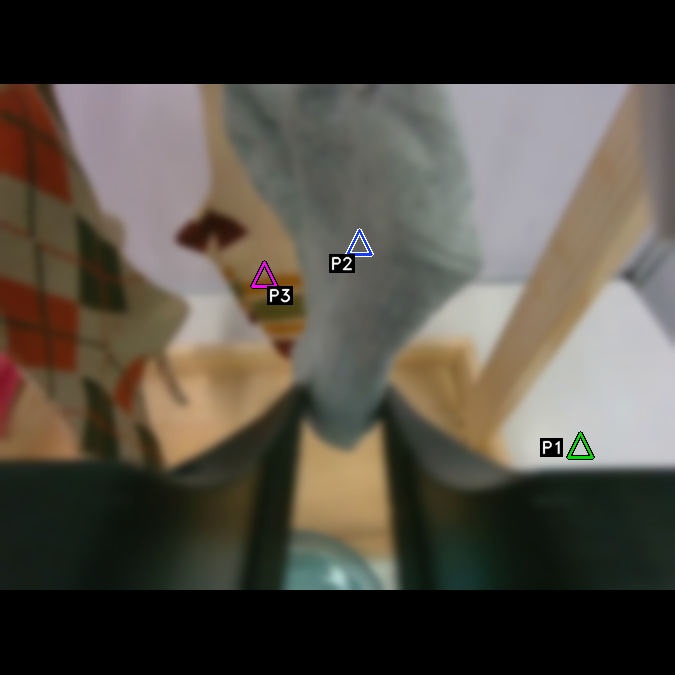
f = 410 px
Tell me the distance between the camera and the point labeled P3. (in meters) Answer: 0.358
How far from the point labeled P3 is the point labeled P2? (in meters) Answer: 0.263
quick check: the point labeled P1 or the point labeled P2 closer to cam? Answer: point labeled P2
